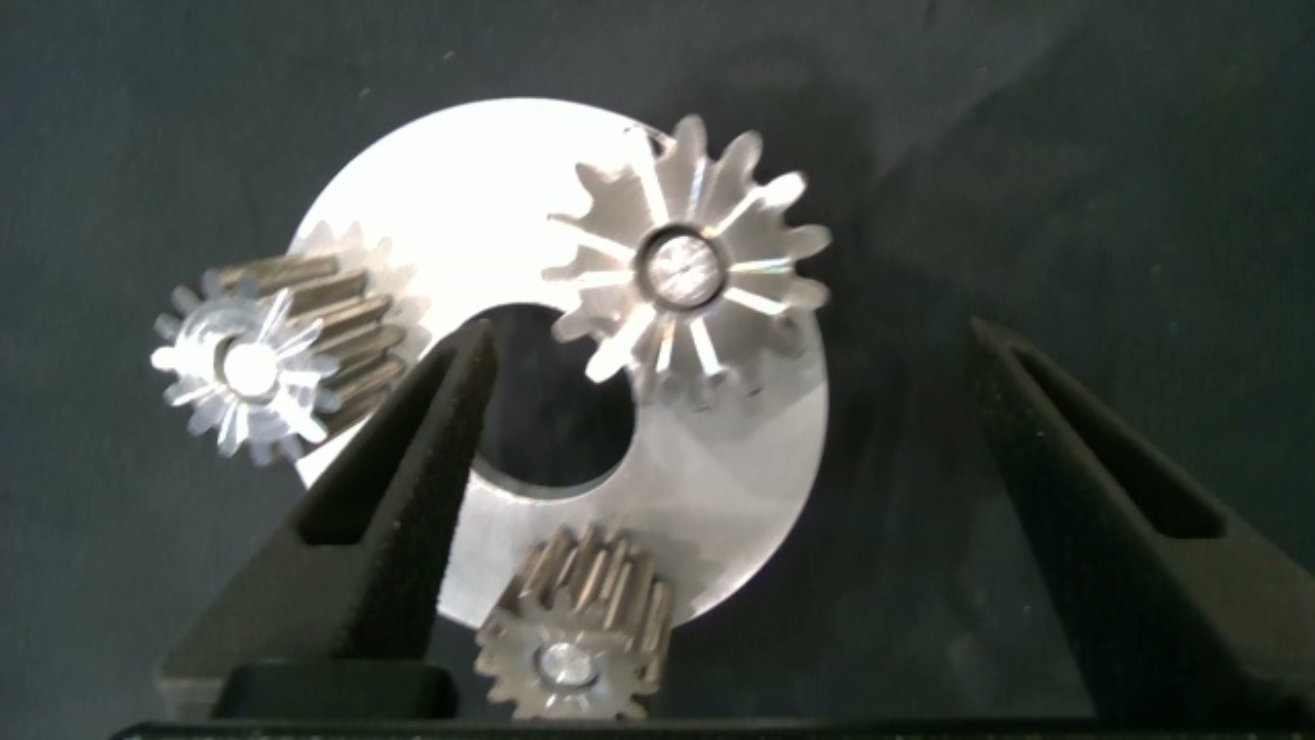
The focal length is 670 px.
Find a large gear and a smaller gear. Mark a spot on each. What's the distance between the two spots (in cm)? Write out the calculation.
Large gear: pixel (695, 297), depth ~ 11.3 cm
Smaller gear: pixel (572, 638), depth ~ 14.8 cm
Difference across the image ~ 7.6 cm
Depth difference = 14.8 - 11.3 = 3.5 cm
Straight-line distance = sqrt(difference across the image**2 + depth difference**2) = sqrt(7.6**2 + 3.5**2) = 8.4 cm
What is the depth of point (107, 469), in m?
0.19
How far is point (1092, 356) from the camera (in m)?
0.15
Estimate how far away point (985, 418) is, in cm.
11.9
